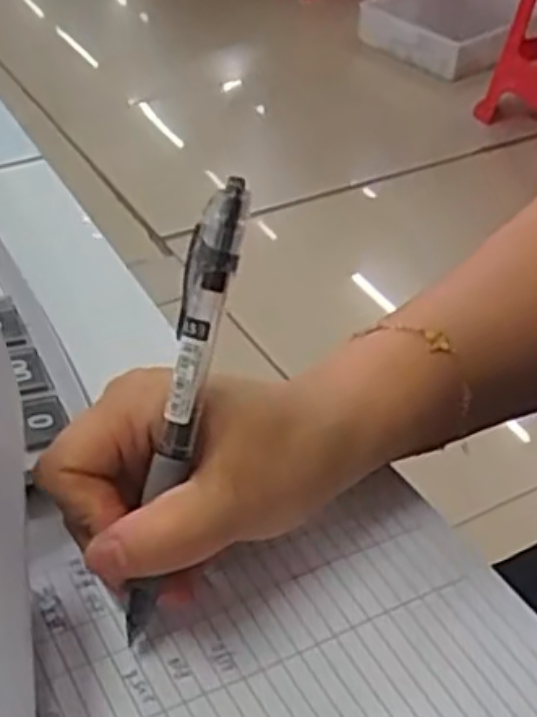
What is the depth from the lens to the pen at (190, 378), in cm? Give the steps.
Edge pixels: (234, 177), (128, 639)
Actual size parallel to the image plane ≈ 13.6 cm
Size in the image = sqrt((234 - 128)^2 + (639 - 177)^2) = 474 px
Focal length ≈ 940 px
Depth = focal length * actual size / size in the image = 940 * 13.6 / 474 = 27.0 cm
